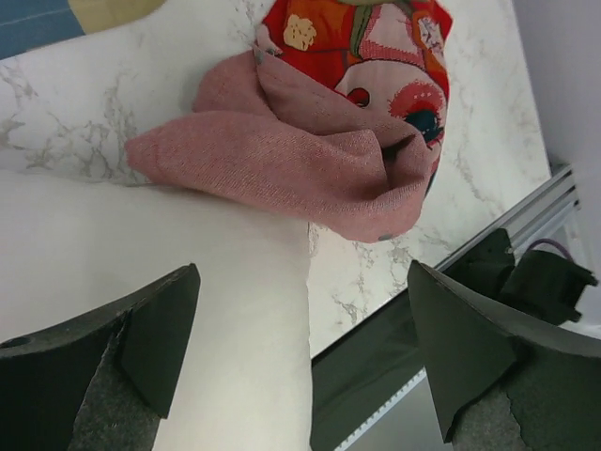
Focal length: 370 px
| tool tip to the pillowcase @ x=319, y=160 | 114 millimetres |
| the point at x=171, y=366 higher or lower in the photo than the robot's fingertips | lower |
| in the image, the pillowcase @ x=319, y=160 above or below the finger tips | above |
